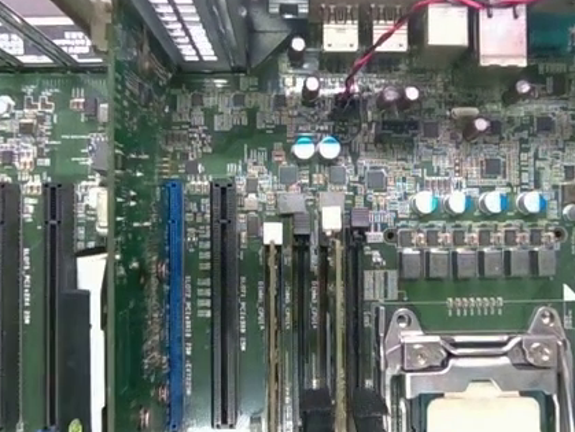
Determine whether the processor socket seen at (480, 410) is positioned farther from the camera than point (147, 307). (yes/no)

yes

